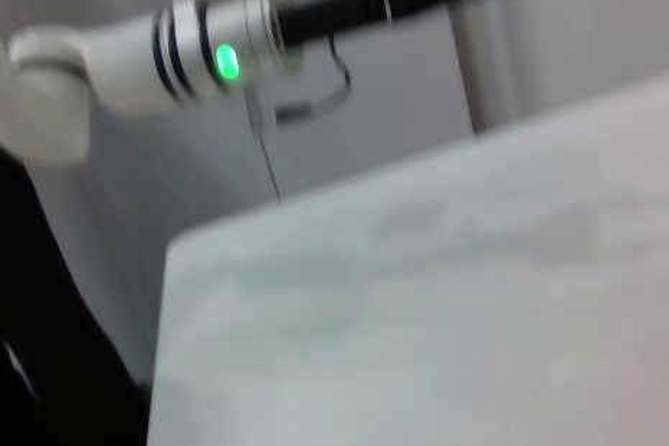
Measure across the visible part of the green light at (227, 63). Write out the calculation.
Actual size ≈ 2.3 cm
Endpoints: (223, 44), (231, 79)
Apparent size = √((231 - 223)² + (79 - 44)²) = 36 px
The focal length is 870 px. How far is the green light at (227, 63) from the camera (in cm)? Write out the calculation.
Distance = focal length × actual size / apparent size = 870 × 2.3 / 36 = 55.6 cm
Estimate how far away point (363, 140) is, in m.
1.454
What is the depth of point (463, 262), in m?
0.617
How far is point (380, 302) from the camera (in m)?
0.605
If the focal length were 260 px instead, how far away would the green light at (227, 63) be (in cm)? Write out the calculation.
Distance = focal length × actual size / apparent size = 260 × 2.3 / 36 = 16.6 cm
